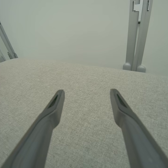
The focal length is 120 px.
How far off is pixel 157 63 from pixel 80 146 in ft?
1.690

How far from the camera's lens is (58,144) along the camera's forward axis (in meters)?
0.153

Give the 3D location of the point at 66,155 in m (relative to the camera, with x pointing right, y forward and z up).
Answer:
(-0.021, 0.141, -0.088)

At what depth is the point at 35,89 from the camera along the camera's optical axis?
264mm

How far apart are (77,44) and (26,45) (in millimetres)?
491

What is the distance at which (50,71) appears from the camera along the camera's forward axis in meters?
0.337

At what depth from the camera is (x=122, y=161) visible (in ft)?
0.422

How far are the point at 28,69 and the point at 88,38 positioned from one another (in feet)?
1.217

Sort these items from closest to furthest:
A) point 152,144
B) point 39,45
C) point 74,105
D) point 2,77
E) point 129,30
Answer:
point 152,144 < point 74,105 < point 2,77 < point 129,30 < point 39,45

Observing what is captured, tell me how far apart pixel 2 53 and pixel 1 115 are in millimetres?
976

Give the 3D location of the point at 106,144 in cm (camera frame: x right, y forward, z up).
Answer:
(2.8, 14.5, -7.7)

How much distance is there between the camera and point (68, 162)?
13.5 centimetres

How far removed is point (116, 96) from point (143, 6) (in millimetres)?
480

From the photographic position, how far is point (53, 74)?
0.316 metres

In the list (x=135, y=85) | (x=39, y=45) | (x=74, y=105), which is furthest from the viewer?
(x=39, y=45)

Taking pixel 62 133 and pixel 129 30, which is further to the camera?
pixel 129 30

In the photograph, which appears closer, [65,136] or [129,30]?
[65,136]

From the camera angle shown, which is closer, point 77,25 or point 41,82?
point 41,82

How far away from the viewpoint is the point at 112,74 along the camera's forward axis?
29.3 cm

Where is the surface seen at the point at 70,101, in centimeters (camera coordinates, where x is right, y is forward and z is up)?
(-2.5, 21.6, -3.3)

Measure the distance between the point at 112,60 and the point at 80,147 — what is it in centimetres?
53.6

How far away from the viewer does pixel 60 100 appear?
0.095 m

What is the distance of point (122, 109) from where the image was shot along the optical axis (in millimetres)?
86
